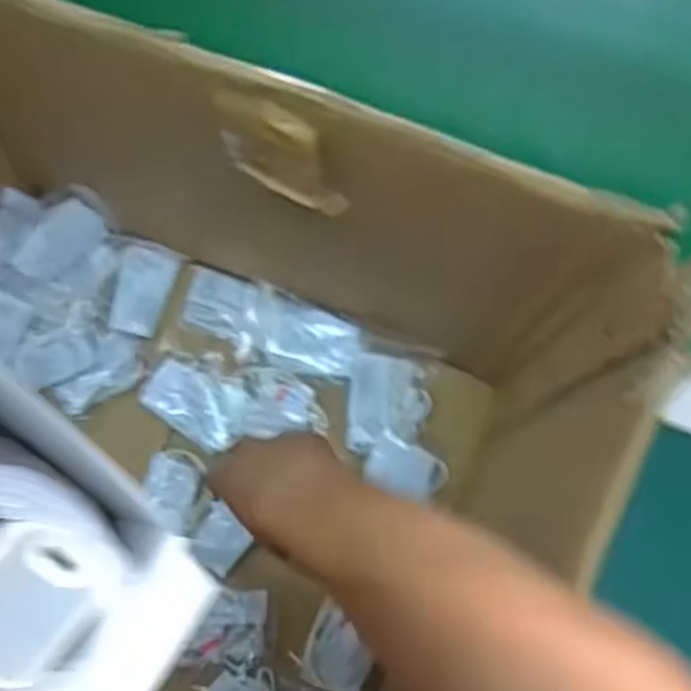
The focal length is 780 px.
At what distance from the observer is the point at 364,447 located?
0.608 metres

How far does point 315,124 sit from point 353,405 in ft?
0.861

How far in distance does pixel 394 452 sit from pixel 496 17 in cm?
49.4

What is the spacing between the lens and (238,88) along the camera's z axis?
1.288 feet

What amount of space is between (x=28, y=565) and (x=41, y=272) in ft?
1.606

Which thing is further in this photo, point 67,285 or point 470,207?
point 67,285

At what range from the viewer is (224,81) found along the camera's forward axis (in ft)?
1.284

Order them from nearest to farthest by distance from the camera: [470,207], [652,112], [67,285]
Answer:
1. [470,207]
2. [67,285]
3. [652,112]

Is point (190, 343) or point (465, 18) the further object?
point (465, 18)

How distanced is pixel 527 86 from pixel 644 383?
0.598 meters

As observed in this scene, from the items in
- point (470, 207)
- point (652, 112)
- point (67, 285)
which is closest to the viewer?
point (470, 207)

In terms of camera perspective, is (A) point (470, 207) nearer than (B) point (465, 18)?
Yes

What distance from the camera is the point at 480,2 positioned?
884mm

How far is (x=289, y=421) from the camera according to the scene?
2.009 feet

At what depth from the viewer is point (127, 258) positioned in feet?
2.096

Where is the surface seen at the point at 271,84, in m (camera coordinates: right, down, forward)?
(-0.039, -0.115, 0.390)

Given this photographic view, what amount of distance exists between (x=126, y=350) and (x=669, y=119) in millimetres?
564

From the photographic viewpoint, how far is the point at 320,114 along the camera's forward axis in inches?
15.59

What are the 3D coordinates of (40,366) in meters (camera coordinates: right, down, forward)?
(-0.248, 0.017, 0.603)

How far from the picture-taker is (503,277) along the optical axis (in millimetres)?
506

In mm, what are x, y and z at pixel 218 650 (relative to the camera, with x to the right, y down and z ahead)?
(-98, 235, 558)

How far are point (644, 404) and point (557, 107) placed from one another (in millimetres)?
598

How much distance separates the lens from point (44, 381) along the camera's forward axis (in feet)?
1.992
